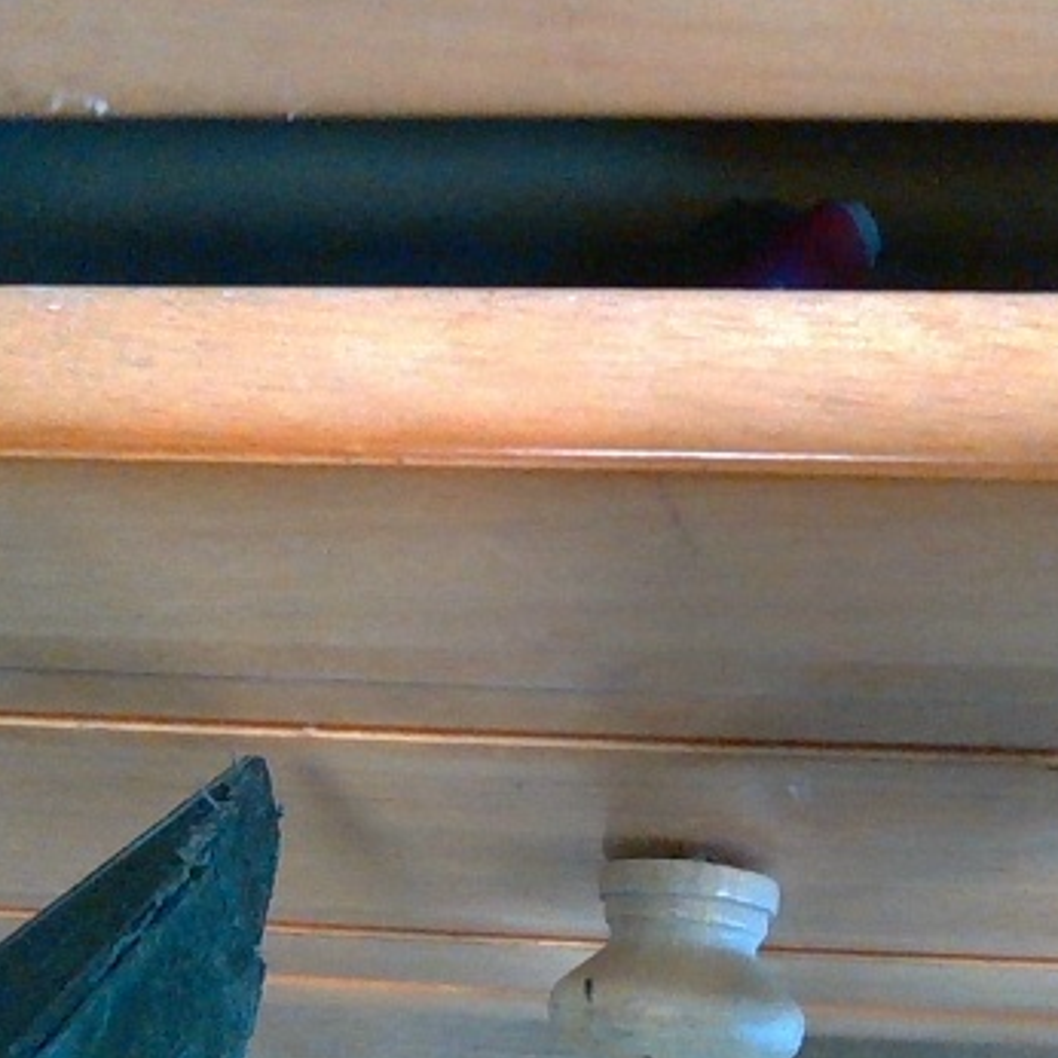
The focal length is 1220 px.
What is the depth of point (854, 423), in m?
0.07
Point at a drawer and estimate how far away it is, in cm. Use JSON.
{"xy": [658, 380], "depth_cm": 6.8}
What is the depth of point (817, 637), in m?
0.08
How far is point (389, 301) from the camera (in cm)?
7.1
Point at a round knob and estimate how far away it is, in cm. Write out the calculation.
Pixel: (677, 976)
Opposite edges: (606, 939), (803, 1014)
Apparent size = sqrt((803 - 606)^2 + (1014 - 939)^2) = 211 px
True size: about 2.1 cm
Distance from the camera = focal length * true size / apparent size = 1220 * 2.1 / 211 = 12.1 cm
